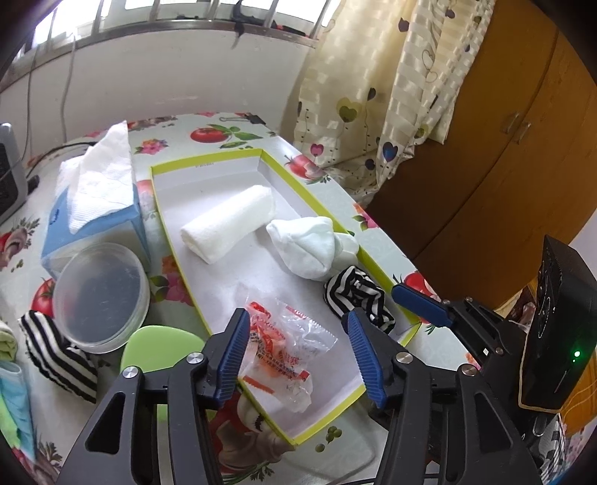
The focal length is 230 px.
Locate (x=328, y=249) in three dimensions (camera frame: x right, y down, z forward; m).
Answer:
(0.024, -0.003, 0.176)

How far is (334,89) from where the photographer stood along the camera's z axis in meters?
0.48

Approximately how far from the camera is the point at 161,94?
1.208ft

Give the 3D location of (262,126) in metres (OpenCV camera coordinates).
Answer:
(-0.071, -0.261, 0.418)

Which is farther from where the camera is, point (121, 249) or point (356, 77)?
point (356, 77)

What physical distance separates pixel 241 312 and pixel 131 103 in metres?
0.56

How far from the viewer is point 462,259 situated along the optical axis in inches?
29.12

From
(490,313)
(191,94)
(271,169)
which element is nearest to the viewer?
(490,313)

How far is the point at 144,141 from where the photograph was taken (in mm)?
283

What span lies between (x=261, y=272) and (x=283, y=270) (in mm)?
21

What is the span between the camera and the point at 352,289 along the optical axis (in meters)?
0.19

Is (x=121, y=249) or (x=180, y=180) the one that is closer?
(x=121, y=249)

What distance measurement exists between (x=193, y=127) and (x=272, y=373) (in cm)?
41.7

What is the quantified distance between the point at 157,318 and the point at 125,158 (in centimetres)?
14.0

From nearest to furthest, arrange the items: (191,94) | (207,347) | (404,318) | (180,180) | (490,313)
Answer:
1. (207,347)
2. (490,313)
3. (404,318)
4. (180,180)
5. (191,94)

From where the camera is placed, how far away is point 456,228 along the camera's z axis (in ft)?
2.38

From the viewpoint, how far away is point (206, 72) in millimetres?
385

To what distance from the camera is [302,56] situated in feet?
1.48

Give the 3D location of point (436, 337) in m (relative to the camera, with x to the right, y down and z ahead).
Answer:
(0.159, 0.096, 0.216)

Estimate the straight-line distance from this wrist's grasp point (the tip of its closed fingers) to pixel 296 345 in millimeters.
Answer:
24

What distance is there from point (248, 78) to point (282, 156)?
31.8 centimetres

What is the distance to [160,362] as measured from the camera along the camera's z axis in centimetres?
8.5

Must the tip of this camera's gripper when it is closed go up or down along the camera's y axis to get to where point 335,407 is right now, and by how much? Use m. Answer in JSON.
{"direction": "down", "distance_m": 0.067}

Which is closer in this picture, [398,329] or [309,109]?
[398,329]

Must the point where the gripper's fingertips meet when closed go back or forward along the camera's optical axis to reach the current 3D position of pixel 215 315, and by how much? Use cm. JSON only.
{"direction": "forward", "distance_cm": 3.4}

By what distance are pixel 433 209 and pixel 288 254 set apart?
834 mm

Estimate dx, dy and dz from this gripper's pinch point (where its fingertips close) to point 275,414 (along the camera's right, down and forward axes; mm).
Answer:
(-15, 78, 2)
